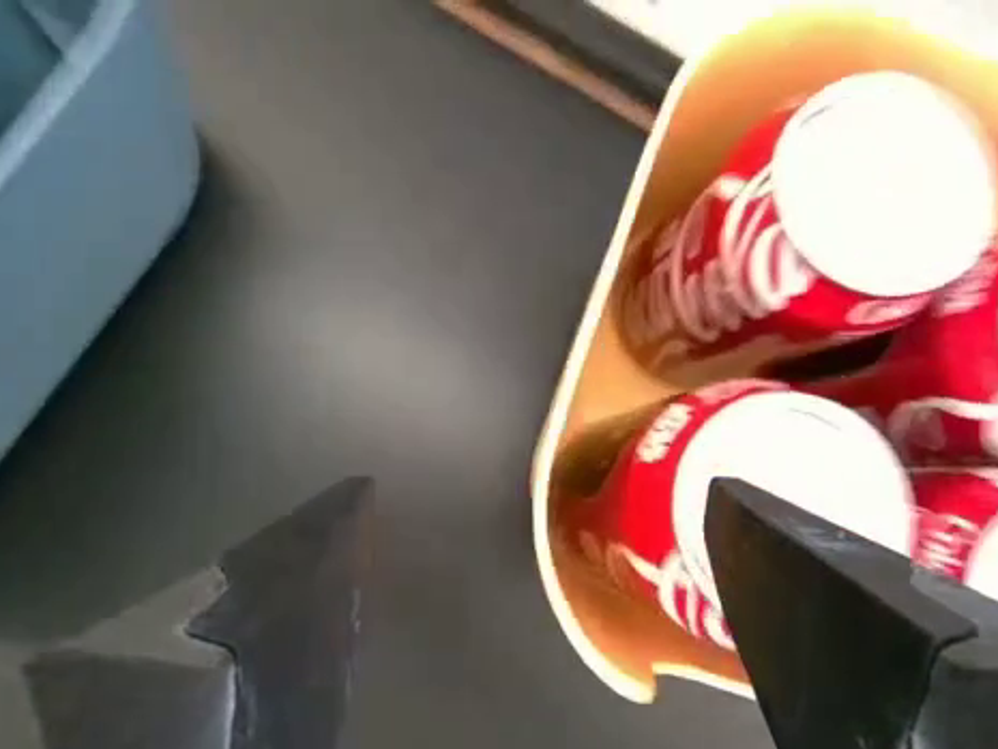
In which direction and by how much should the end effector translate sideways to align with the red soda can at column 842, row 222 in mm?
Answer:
right: 73
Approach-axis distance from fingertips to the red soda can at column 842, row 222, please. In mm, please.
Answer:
65
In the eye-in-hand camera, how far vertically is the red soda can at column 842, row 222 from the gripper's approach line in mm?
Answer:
up: 36
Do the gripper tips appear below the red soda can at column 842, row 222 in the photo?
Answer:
yes
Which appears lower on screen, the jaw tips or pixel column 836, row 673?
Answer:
pixel column 836, row 673
